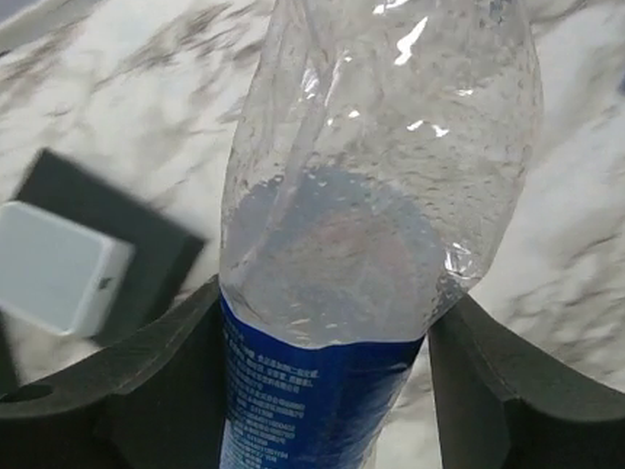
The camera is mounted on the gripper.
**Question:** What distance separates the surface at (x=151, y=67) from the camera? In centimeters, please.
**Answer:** 46.8

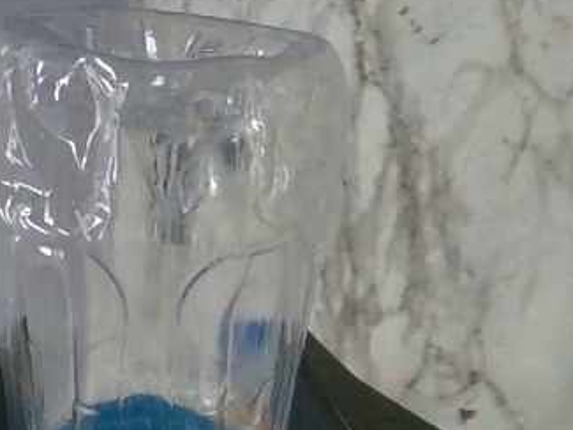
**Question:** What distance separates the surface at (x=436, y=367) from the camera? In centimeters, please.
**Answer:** 33.4

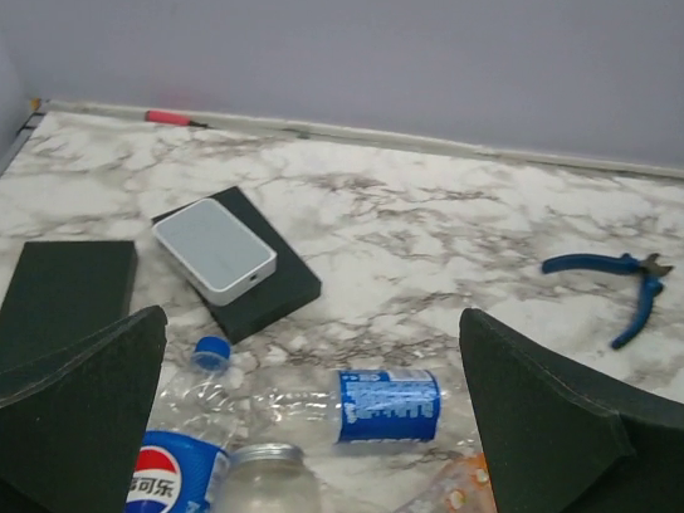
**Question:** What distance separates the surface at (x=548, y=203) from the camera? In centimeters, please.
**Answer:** 62.5

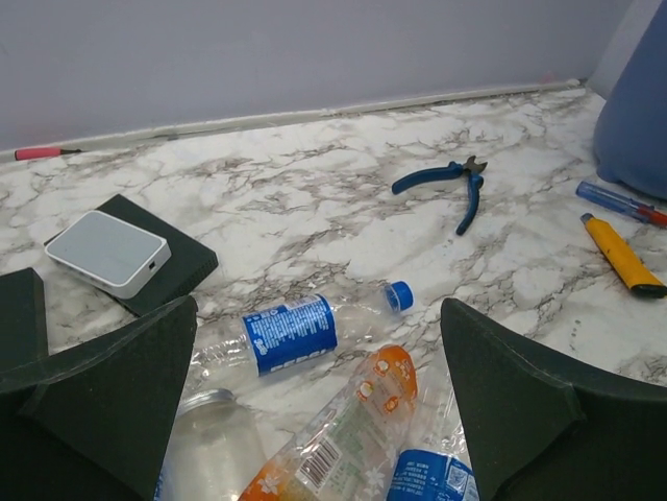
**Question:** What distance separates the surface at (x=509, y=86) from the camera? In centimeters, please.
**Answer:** 76.9

